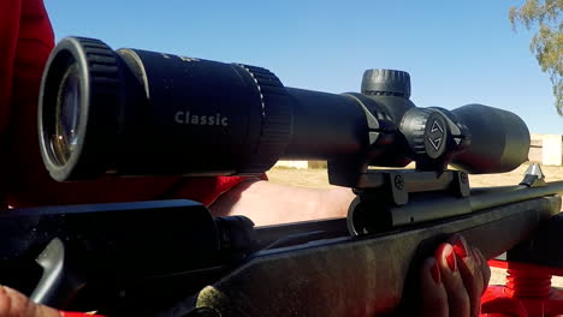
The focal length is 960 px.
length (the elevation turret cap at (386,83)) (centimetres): 2.8
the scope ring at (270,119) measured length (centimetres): 4.5
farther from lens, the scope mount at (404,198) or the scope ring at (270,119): scope mount
